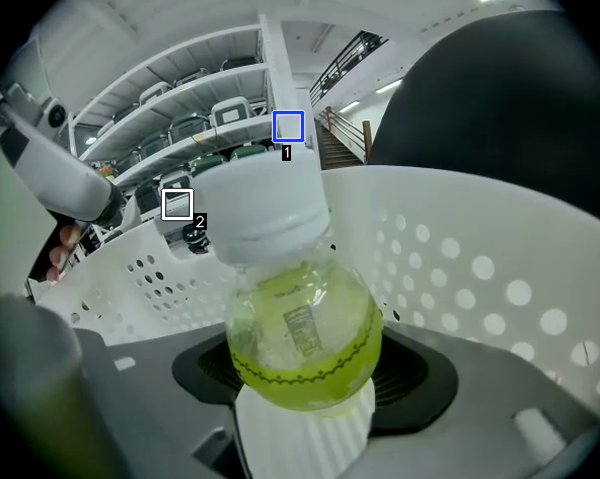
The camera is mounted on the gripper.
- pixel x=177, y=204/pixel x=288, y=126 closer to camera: pixel x=177, y=204
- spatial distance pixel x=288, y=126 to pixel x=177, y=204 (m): 1.18
